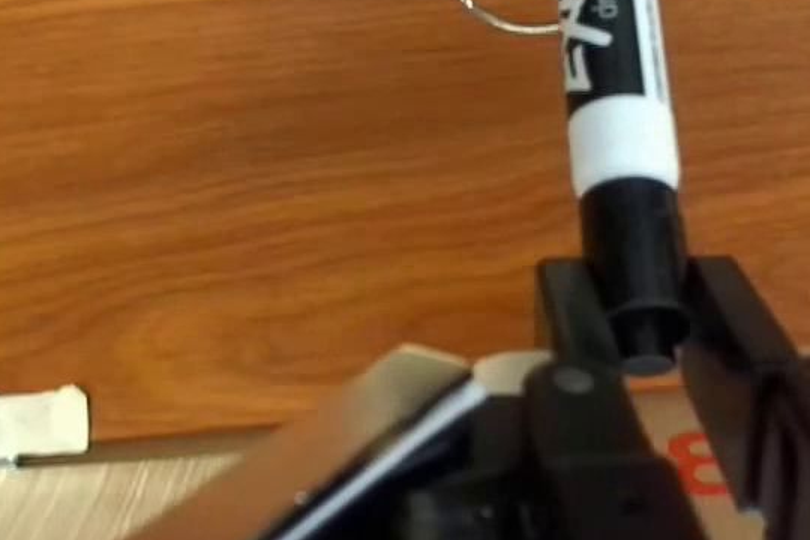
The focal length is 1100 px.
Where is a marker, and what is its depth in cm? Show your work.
Position in the image: (624, 165)
Edges: (563, 69), (664, 61)
Size in the image = √((664 - 563)² + (69 - 61)²) = 101 px
True size ≈ 1.7 cm
Distance = focal length · true size / size in the image = 1100 · 1.7 / 101 = 18.5 cm
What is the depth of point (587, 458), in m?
0.107
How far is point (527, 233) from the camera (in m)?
0.371
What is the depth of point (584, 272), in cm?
16.8
